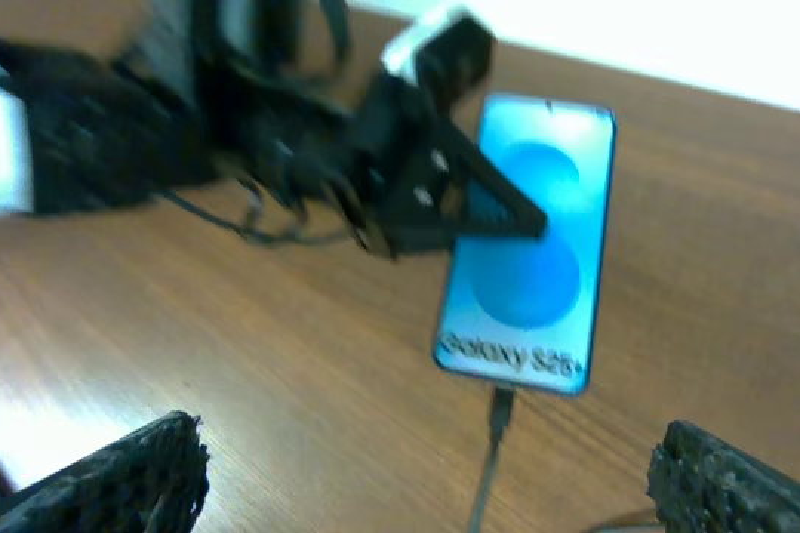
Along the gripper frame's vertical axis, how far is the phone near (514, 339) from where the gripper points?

58 mm down

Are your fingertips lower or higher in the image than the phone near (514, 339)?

lower

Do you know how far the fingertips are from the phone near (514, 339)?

~143 mm

